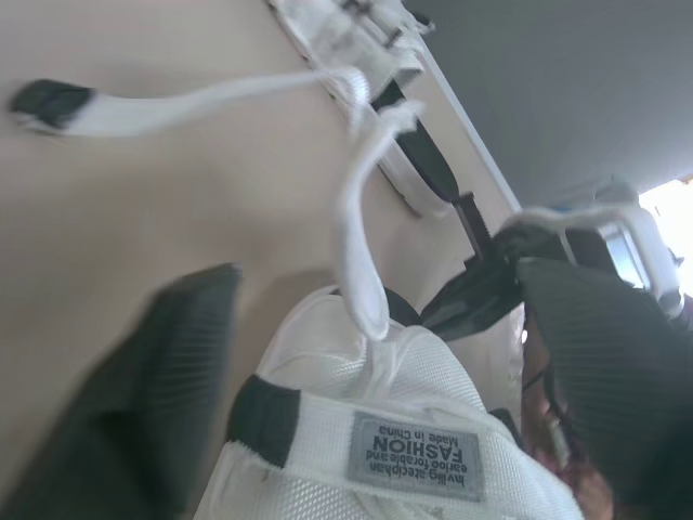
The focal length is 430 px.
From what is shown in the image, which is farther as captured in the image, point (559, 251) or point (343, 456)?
point (559, 251)

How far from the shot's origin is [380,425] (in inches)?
4.60

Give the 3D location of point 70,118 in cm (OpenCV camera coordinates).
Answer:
(-10.4, -5.2, 15.8)

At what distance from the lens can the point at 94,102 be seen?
170mm

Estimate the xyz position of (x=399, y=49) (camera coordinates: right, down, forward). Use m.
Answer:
(0.040, -0.167, 0.340)

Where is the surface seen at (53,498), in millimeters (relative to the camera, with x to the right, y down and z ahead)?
(-37, 31, 53)

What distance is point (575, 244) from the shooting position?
0.711 feet

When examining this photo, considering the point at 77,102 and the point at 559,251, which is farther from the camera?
the point at 559,251

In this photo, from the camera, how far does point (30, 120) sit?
150 mm

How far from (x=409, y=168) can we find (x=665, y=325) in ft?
0.921

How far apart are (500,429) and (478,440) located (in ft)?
0.042

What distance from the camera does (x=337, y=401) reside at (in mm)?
119

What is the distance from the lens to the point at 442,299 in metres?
0.255

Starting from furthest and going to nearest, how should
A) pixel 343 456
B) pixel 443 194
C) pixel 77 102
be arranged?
pixel 443 194 > pixel 77 102 > pixel 343 456

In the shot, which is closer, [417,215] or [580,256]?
[580,256]

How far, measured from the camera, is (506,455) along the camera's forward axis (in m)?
0.121

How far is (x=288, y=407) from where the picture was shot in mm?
116

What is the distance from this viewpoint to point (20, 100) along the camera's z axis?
0.149m

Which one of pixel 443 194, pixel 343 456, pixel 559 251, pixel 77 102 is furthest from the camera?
pixel 443 194

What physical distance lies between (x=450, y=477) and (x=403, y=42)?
324 millimetres

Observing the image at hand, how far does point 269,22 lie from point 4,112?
254 millimetres

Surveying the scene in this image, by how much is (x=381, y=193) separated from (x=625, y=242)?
0.193m

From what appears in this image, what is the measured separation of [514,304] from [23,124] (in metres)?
0.250
